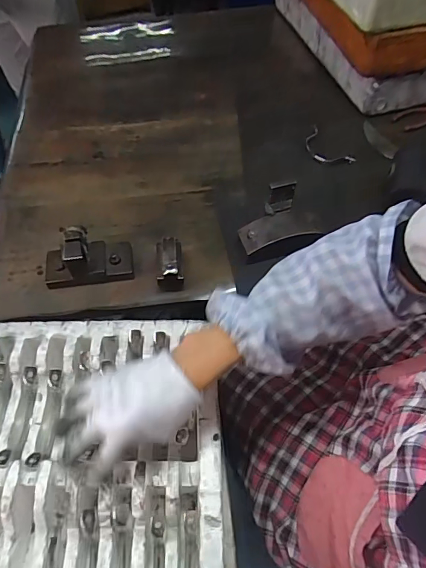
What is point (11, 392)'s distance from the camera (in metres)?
0.540

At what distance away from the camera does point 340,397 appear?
578mm

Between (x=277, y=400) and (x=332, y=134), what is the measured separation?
54.7 centimetres

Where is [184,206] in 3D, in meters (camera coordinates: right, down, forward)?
(-0.049, -0.136, 0.747)

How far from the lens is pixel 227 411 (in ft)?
2.056

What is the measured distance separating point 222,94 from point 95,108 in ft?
0.916

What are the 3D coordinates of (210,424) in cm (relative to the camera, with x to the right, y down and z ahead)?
(-0.2, 16.2, 49.0)

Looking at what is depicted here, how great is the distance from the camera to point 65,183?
781 mm

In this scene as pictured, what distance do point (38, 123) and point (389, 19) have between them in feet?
2.262

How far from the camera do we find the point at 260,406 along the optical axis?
1.930 feet

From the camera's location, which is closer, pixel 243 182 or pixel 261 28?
pixel 243 182

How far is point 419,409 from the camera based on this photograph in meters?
0.342

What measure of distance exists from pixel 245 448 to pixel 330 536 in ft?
0.493

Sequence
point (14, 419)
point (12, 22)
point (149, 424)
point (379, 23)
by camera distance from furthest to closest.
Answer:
point (12, 22)
point (379, 23)
point (14, 419)
point (149, 424)

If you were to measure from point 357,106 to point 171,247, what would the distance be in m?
0.528

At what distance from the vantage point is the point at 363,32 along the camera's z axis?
28.65 inches

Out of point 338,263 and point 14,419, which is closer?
point 338,263

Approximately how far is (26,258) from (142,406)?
400mm

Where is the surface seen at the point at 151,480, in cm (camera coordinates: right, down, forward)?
(-6.6, 21.1, 45.5)

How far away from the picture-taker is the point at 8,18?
1213 mm

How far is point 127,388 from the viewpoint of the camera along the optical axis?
0.401 meters

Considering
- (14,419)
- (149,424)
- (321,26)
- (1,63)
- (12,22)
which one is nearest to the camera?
(149,424)
